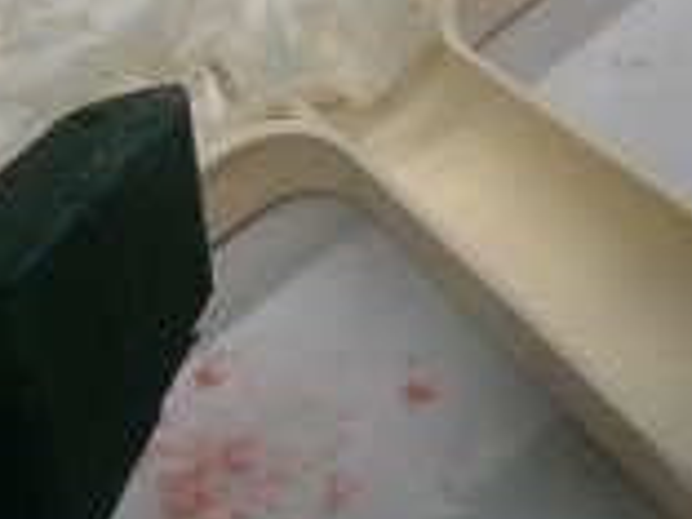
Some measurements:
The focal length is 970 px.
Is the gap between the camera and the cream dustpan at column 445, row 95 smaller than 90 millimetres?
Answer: No
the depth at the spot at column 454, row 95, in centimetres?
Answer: 15.6 centimetres
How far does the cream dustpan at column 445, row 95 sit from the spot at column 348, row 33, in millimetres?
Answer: 19 millimetres
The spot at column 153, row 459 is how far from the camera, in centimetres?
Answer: 14.6 centimetres
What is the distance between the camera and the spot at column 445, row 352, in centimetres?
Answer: 14.1 centimetres
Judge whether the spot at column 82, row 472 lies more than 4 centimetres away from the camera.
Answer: Yes
